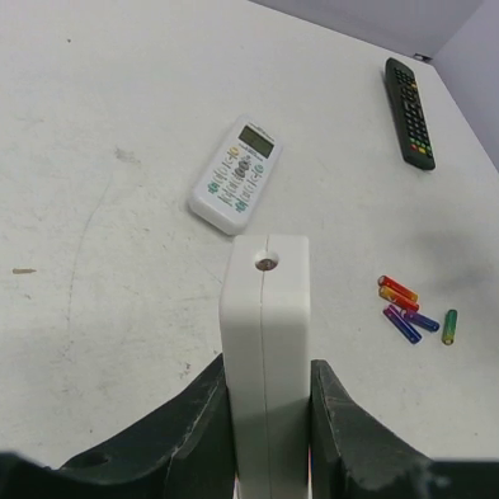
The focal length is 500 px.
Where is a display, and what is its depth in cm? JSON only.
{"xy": [249, 136], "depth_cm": 43.8}
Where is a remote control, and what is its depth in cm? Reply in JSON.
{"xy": [226, 193], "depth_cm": 38.7}
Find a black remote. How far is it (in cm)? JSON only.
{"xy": [401, 85], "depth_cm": 67.6}
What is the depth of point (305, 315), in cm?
10.3
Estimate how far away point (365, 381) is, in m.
0.41
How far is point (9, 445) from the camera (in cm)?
24.8
